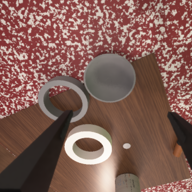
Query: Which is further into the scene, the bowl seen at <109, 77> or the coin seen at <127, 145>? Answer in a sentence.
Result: Between the bowl seen at <109, 77> and the coin seen at <127, 145>, the object deeper in the scene is the coin.
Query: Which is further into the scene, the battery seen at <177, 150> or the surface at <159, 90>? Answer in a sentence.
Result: Between the battery seen at <177, 150> and the surface at <159, 90>, the object deeper in the scene is the battery seen at <177, 150>.
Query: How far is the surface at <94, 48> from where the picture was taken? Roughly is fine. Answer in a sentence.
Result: Seen from the camera, the surface at <94, 48> lies at a depth of 24 cm.
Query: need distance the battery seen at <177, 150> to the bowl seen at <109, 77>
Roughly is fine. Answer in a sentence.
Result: The distance of the battery seen at <177, 150> from the bowl seen at <109, 77> is about 25 cm.
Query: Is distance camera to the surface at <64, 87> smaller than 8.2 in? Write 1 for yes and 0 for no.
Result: 0
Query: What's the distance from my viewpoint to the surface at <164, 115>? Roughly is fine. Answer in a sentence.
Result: The range from the camera to the surface at <164, 115> is 28 cm.
